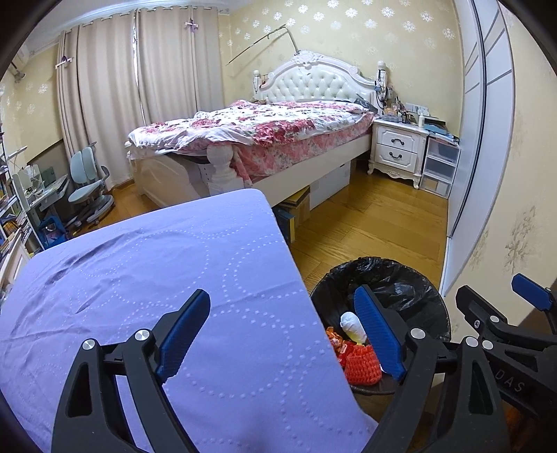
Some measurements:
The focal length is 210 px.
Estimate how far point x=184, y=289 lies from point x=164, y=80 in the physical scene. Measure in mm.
3142
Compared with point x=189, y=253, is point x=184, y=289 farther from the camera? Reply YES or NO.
NO
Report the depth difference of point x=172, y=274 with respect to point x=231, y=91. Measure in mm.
-2649
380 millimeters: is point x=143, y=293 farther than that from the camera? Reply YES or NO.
NO
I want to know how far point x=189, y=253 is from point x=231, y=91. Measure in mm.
3601
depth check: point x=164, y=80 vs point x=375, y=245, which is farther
point x=164, y=80
